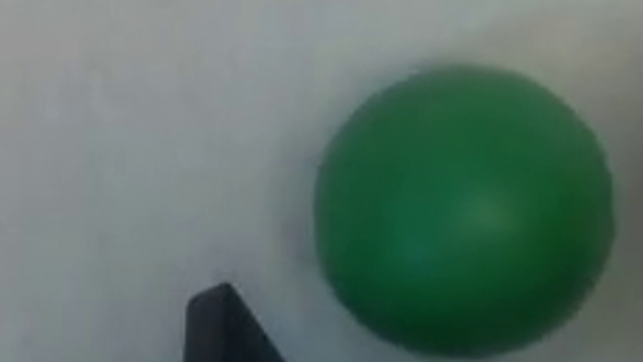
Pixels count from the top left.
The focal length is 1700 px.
Operator: Tell me if the green ball would slide into a 7 cm opening without touching the sides.
Robot: yes
Operator: How far is the green ball from where the picture was taken, in cm? Just the number.
Robot: 23.4
